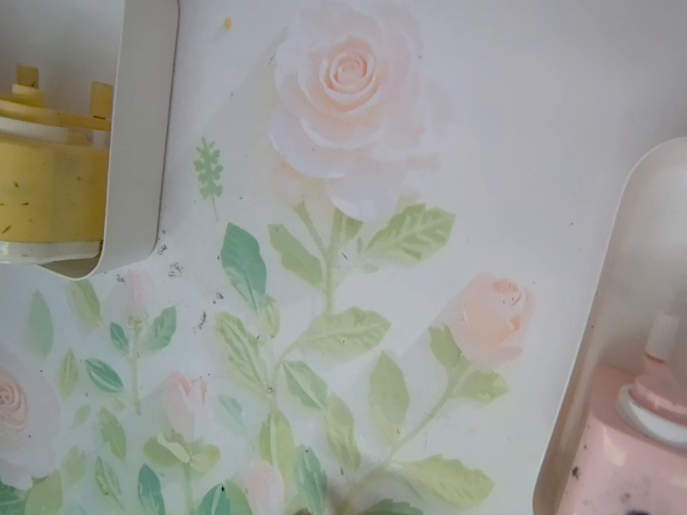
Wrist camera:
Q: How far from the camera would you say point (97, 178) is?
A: By my estimate, point (97, 178) is 12.9 inches from the camera.
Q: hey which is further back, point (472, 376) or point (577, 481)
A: Of the pair point (472, 376) and point (577, 481), the one farther out is point (472, 376).
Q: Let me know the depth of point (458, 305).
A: In camera coordinates, point (458, 305) has a depth of 10.4 inches.
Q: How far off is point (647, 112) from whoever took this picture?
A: By my estimate, point (647, 112) is 8.2 inches from the camera.
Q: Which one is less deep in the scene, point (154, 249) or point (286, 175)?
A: Between point (286, 175) and point (154, 249), the nearer to the camera turns out to be point (286, 175).
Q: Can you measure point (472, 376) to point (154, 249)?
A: Point (472, 376) and point (154, 249) are 9.1 inches apart.
